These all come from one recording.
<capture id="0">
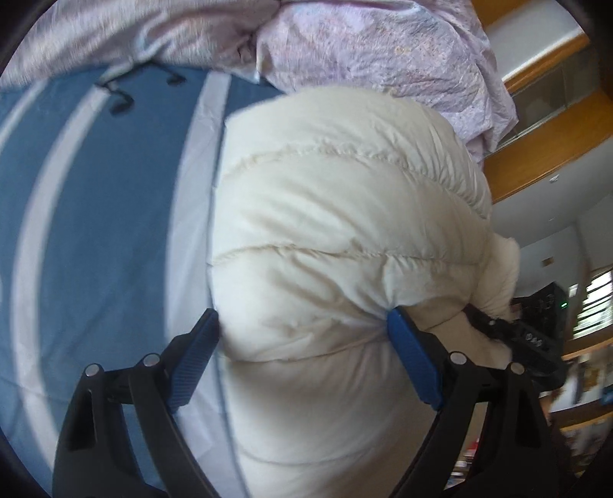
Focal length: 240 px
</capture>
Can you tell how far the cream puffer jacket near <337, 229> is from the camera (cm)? 9.5cm
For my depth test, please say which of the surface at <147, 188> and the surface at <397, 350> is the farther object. the surface at <147, 188>
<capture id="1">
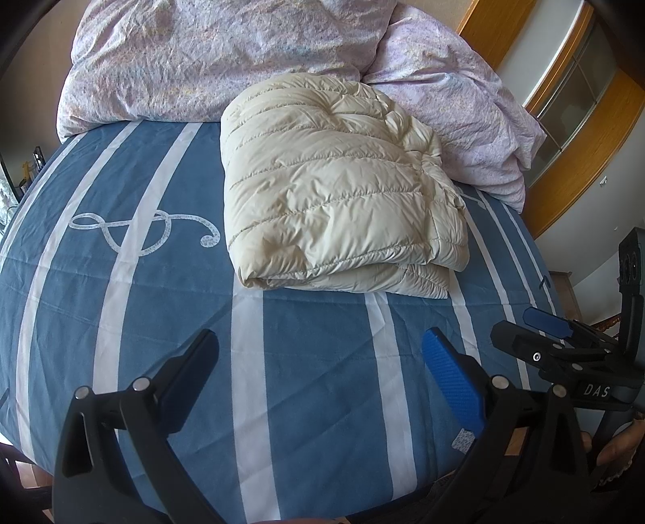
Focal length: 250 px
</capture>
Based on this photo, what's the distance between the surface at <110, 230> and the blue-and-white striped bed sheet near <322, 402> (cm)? 28.5cm
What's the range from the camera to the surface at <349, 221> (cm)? 19.7cm
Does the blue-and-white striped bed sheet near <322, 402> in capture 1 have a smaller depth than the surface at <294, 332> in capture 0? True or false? false
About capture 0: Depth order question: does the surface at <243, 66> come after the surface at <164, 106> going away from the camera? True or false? true
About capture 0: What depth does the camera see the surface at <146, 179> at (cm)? 14.3cm
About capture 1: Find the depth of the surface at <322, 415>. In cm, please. 18.3cm
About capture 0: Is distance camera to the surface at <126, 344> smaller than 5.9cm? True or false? false
